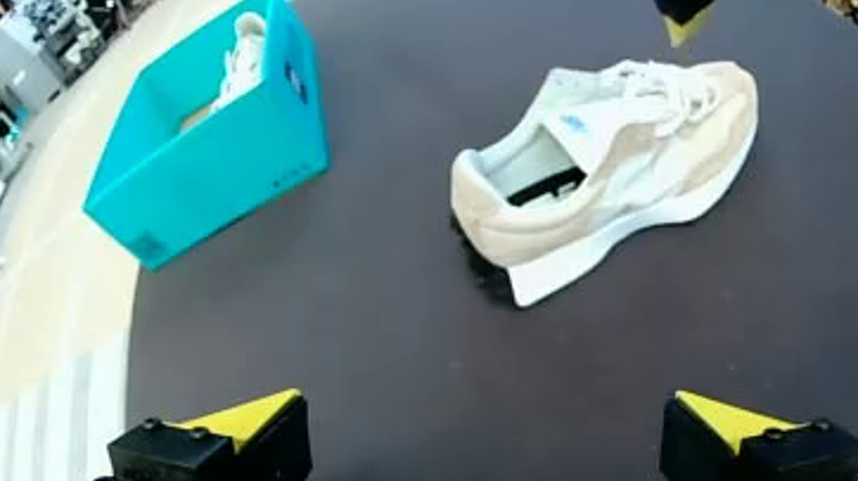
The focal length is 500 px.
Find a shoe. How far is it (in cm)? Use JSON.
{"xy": [612, 167], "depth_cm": 32.8}
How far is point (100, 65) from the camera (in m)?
4.869
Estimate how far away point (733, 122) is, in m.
0.360
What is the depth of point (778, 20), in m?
0.500
